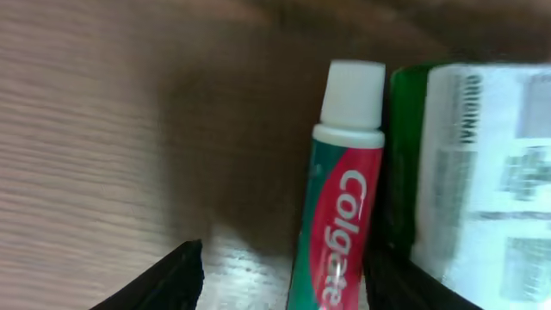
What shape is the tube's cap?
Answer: Roughly cylindrical, slightly tapered
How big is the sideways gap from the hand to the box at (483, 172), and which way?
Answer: Right: 5.6 cm.
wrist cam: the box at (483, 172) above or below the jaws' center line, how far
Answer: Up: 3.5 cm.
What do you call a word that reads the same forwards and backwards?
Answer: A palindrome
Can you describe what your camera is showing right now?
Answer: A red and green Colgate tube with a white cap lies on a brown wooden-looking surface, between the tips of two dark gripper fingers. To its right is a white and green item with blurry printing on it. The picture is a little out of focus.
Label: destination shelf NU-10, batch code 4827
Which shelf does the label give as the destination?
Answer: The label gives shelf NU-10 as the destination.
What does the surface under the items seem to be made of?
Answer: Wood, or something wood-like
